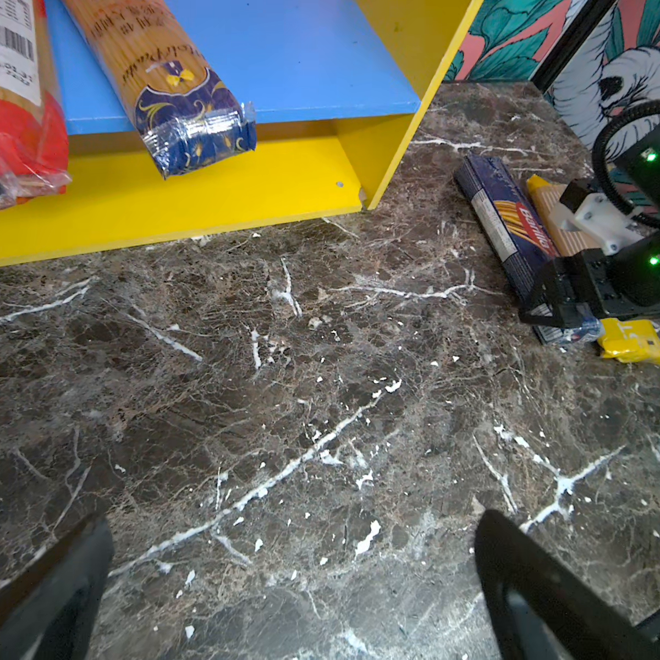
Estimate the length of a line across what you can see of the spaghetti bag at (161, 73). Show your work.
Real size ≈ 6.5 cm
Endpoints: (119, 98), (199, 51)
Apparent size = √((199 − 119)² + (98 − 51)²) = 93 px
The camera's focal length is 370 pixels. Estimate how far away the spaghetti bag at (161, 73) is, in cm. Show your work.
Distance from the camera = focal length × real size ÷ apparent size = 370 × 6.5 ÷ 93 = 25.9 cm
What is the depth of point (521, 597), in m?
0.080
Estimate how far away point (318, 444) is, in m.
0.343
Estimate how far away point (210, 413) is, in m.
0.336
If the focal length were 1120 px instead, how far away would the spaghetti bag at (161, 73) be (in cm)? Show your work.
Distance from the camera = focal length × real size ÷ apparent size = 1120 × 6.5 ÷ 93 = 78.3 cm
